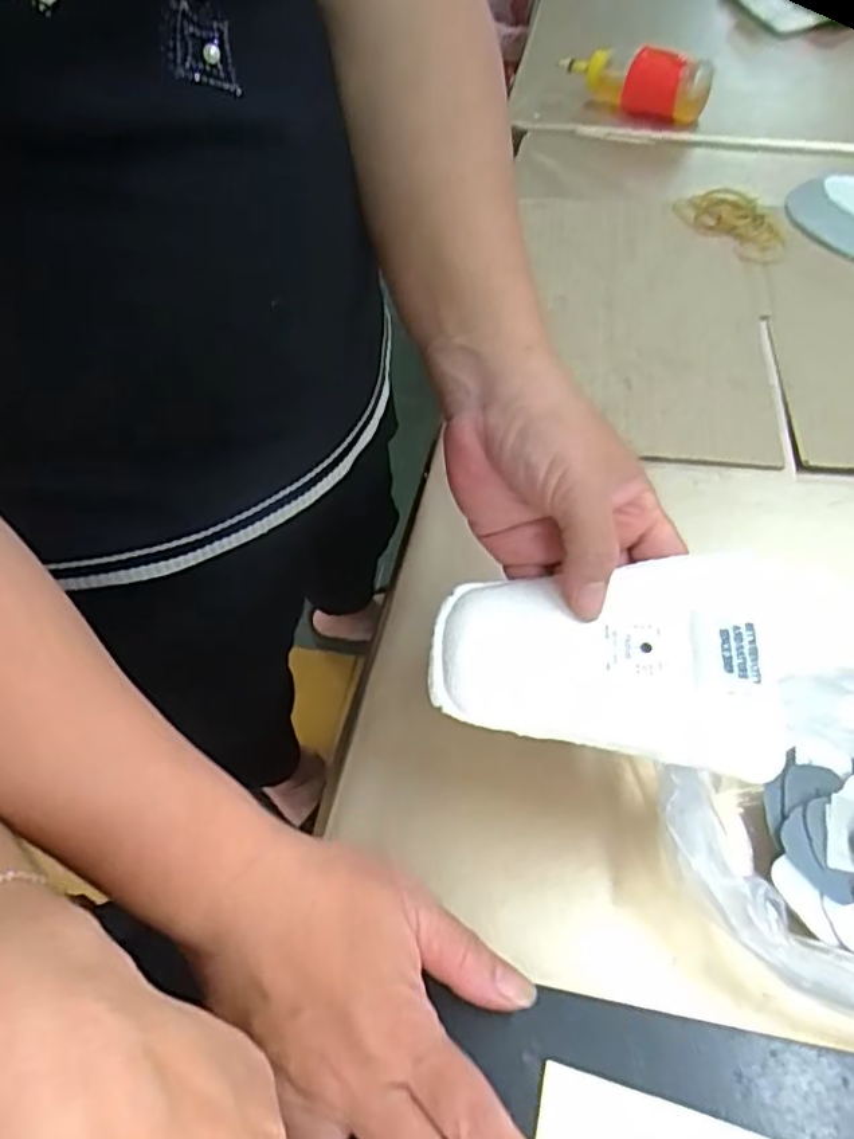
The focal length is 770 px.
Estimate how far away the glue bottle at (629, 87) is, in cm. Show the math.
Edges: (561, 63), (707, 100)
Actual size ≈ 14.5 cm
Size in the image = √((707 − 561)² + (100 − 63)²) = 151 px
Distance = focal length × actual size / size in the image = 770 × 14.5 / 151 = 73.9 cm
